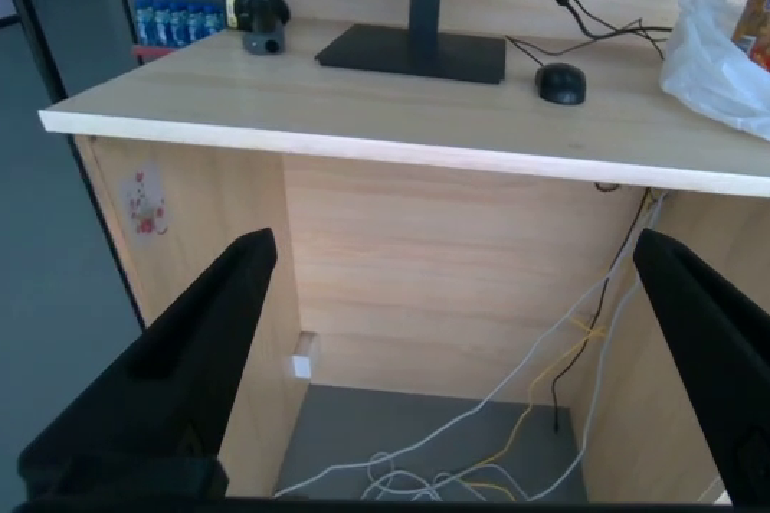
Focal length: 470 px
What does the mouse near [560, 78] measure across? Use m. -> Roughly 0.049 m.
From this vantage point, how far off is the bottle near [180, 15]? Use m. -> Roughly 1.583 m.
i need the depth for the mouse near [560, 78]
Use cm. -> Roughly 48.2 cm.
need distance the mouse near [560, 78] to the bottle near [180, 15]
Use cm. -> Roughly 161.7 cm.
